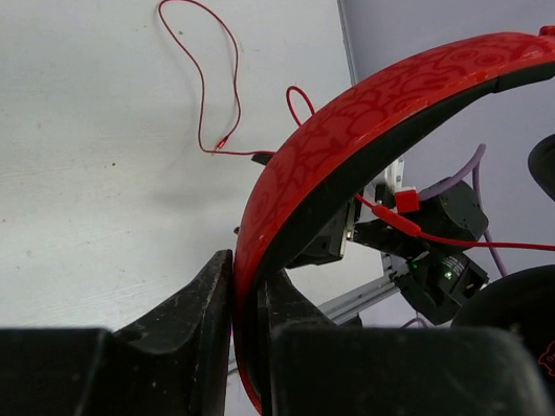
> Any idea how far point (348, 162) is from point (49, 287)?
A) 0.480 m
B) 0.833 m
A) 0.480 m
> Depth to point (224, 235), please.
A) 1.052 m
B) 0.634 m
B) 0.634 m
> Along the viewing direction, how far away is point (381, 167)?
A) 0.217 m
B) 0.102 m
B) 0.102 m
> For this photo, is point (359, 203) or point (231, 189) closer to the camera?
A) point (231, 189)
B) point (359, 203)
B) point (359, 203)
